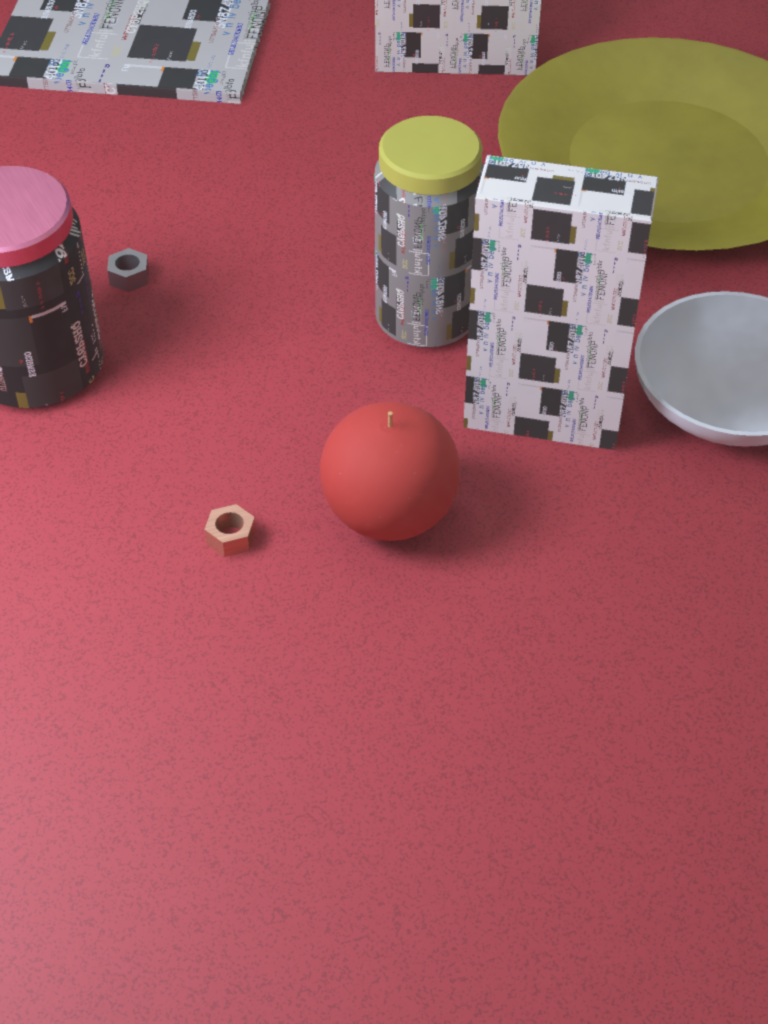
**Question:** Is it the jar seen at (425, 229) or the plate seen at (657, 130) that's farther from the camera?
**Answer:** the plate

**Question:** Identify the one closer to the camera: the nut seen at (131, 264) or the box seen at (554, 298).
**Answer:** the box

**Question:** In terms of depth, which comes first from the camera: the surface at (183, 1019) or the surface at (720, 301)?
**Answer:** the surface at (183, 1019)

